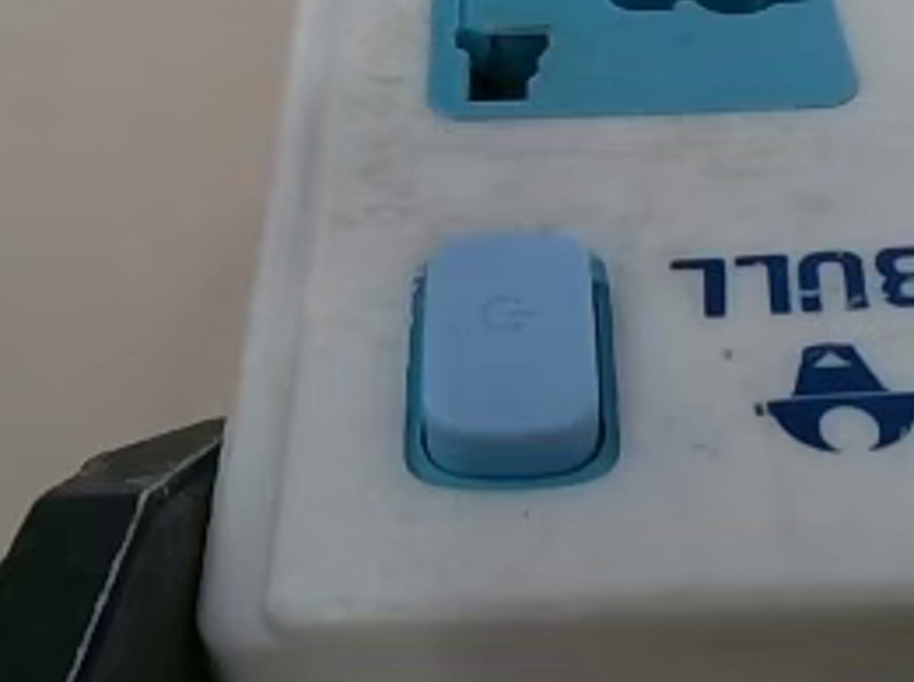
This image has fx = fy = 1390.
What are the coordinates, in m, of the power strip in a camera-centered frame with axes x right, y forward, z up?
(0.008, 0.079, -0.008)

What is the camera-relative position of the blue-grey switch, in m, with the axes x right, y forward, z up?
(-0.002, 0.082, -0.001)

